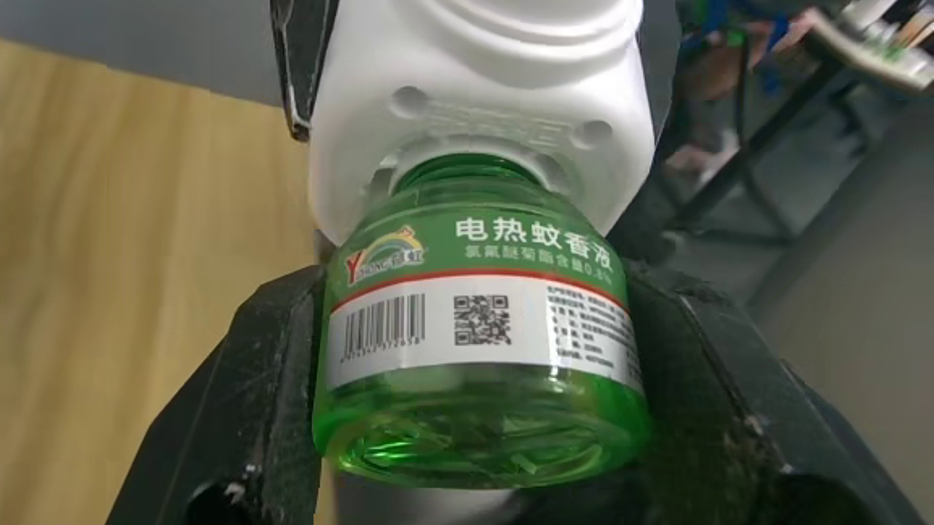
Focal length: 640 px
How far should the jaws open to grab the smaller green bottle?
a) 3.7 centimeters b) 7.8 centimeters c) 5.4 centimeters d) 2.6 centimeters
Answer: a
Estimate how far from the lens the smaller green bottle is.
a) 4.2 centimeters b) 6.5 centimeters
Answer: b
